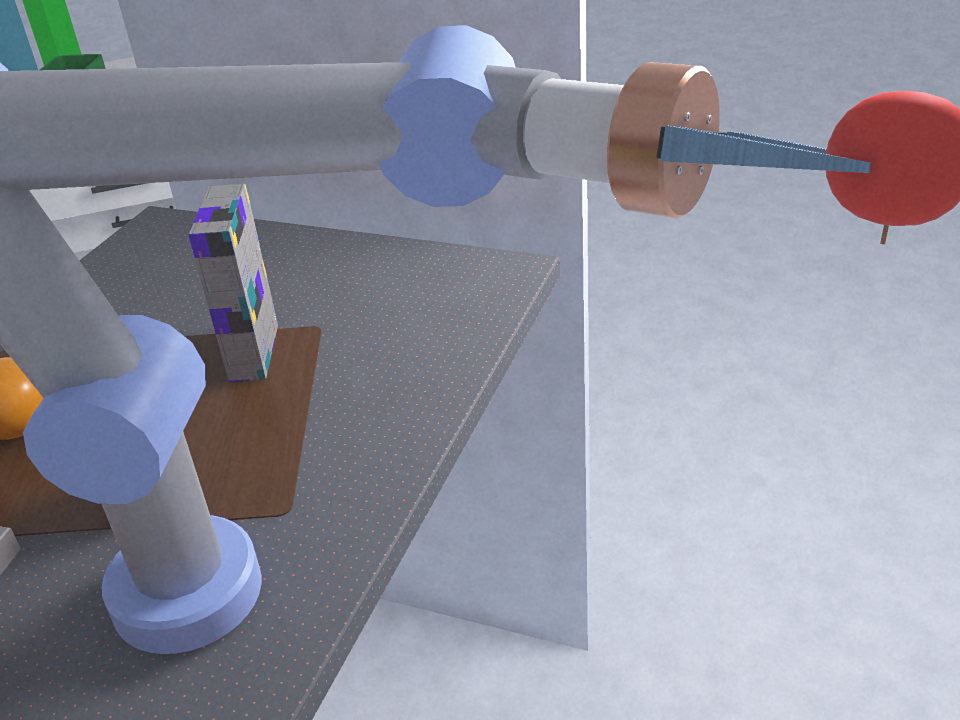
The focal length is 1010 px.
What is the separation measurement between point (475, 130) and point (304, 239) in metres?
0.643

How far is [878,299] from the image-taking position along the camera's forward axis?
239.4 centimetres

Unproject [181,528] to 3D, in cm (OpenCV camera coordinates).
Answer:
(-20.7, 11.7, 69.7)

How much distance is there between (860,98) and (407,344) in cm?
280.5

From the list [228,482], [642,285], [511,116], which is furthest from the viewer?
[642,285]

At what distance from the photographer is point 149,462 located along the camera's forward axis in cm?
62.5

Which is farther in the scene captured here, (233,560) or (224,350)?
(224,350)

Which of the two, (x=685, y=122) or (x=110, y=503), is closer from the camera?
(x=685, y=122)

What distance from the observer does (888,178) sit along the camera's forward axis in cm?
48.4

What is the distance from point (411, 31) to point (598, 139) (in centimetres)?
61.0

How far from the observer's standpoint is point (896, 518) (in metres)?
1.831

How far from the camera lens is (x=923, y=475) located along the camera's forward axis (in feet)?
6.278

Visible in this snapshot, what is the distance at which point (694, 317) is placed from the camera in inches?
94.03

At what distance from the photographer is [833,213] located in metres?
2.738

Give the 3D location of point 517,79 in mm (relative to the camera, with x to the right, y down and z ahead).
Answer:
(22, -167, 599)

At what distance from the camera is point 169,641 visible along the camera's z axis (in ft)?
2.352

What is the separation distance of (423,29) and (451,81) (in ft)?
1.817
